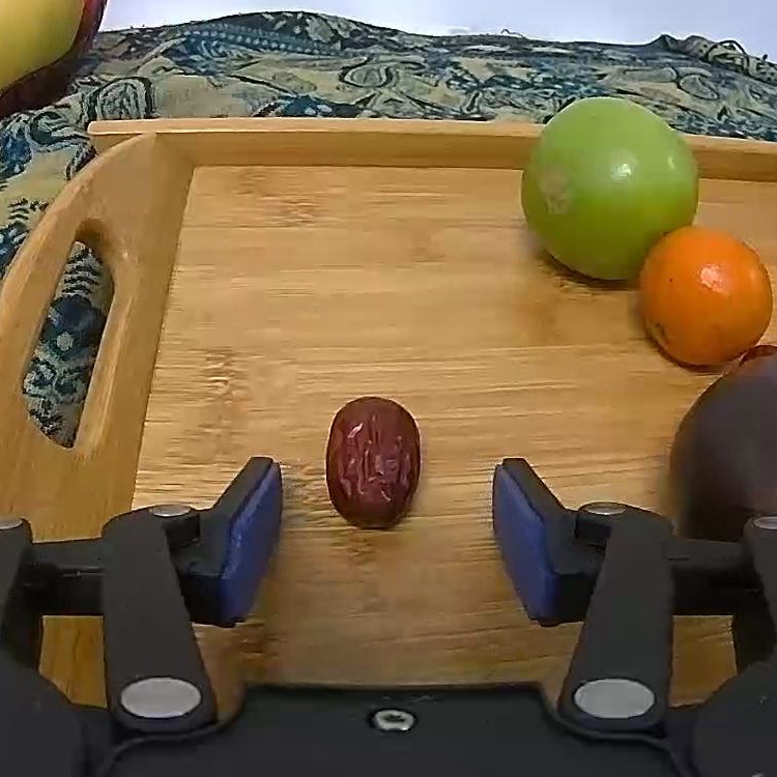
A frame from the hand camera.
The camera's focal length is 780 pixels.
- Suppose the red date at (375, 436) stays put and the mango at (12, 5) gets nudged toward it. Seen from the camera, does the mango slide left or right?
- right
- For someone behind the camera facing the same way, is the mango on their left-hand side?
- yes
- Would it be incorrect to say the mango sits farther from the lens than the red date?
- no
